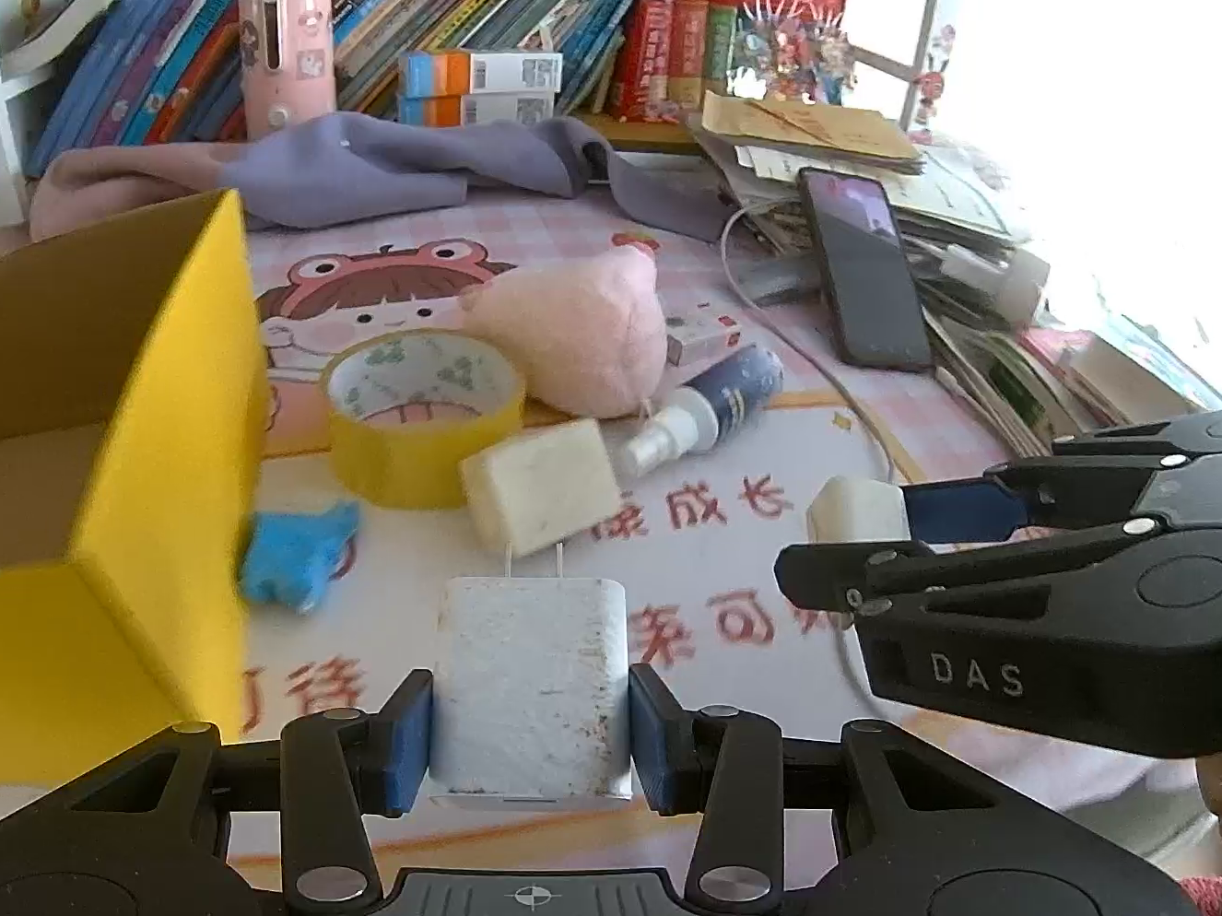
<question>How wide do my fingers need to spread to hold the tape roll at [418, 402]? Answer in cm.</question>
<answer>about 8.0 cm</answer>
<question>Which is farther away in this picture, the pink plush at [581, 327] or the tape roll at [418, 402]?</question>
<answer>the tape roll</answer>
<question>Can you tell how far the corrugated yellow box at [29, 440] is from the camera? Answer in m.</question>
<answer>about 0.305 m</answer>
